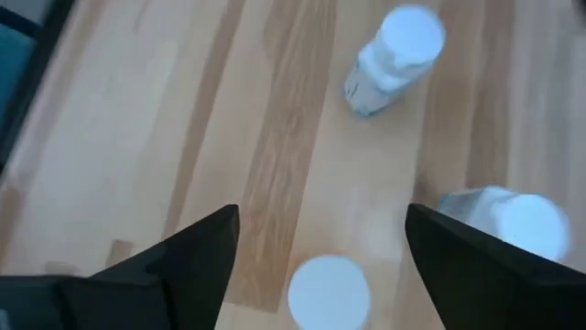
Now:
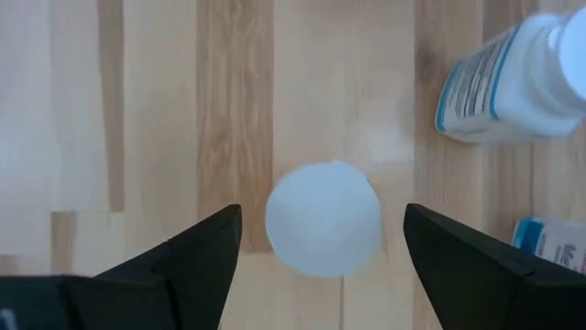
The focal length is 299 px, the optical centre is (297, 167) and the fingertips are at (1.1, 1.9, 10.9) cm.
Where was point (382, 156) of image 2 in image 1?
[378, 253]
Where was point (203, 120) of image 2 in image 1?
[249, 194]
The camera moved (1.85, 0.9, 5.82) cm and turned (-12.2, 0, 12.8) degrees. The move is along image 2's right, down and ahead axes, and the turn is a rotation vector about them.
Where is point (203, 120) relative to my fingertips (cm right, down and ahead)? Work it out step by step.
Match in image 1: (249, 194)
Lens distortion: small
Corrected for the turn = (249, 194) rotated by (12.2, 0, -12.8) degrees = (249, 141)
Parallax in x = 249 − 203 = 46 px
Pixels from centre = 249 − 297 = -48 px
Depth = (focal length × move right − pixels from centre × move ahead) ÷ parallax = (299 × 1.85 − (-48) × 5.82) ÷ 46 = (553.15 − (-279.36)) ÷ 46 = 832.51 ÷ 46 = 18.1 cm
Right of the camera = (x − centre x) × depth ÷ focal length = (203 − 297) × 18.1 ÷ 299 = -5.7 cm
Down from the camera = (y − centre y) × depth ÷ focal length = (120 − 167) × 18.1 ÷ 299 = -2.8 cm
Offset = (right, down, depth) − fingertips = (-5.7, -2.8, 18.1) − (1.1, 1.9, 10.9) = (-6.8, -4.7, 7.2) cm
Would the fingertips close on that exact spot? no
